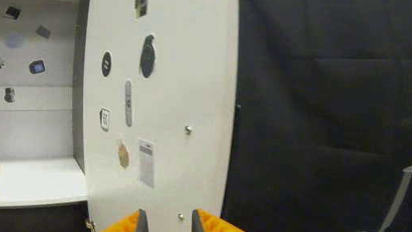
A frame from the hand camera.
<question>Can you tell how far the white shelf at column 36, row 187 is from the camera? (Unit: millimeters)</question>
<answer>229 mm, roughly.</answer>
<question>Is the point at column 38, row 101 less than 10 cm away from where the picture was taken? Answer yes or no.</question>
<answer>no</answer>
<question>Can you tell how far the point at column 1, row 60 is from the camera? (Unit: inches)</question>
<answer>The point at column 1, row 60 sits about 9.9 in away.</answer>
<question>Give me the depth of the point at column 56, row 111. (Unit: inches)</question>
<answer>12.3 in from the camera.</answer>
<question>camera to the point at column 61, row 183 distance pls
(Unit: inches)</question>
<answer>I'd say 9.9 in.</answer>
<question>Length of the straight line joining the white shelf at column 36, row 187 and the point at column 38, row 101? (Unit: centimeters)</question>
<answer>Just about 13.7 cm.</answer>
